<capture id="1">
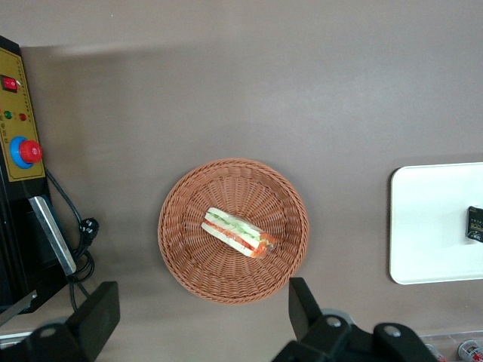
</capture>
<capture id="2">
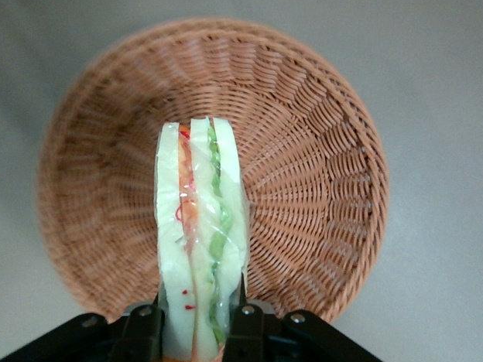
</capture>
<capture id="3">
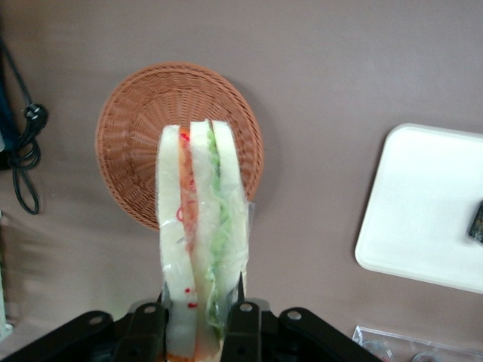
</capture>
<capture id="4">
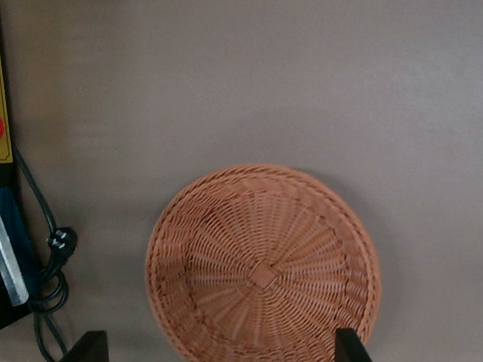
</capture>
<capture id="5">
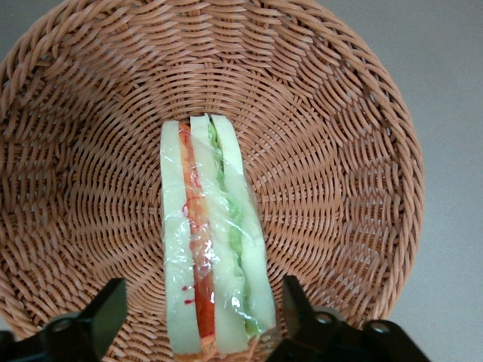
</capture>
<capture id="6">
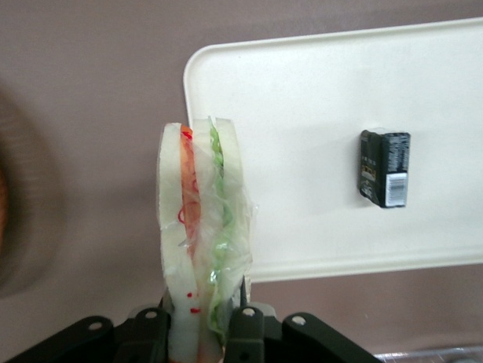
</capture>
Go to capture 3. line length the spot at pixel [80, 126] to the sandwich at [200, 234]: 54.1 cm
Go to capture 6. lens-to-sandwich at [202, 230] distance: 12.5 cm
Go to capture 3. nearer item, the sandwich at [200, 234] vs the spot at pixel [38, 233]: The sandwich at [200, 234]
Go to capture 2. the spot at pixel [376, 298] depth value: 31.1 cm
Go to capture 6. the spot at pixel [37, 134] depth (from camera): 33.9 cm
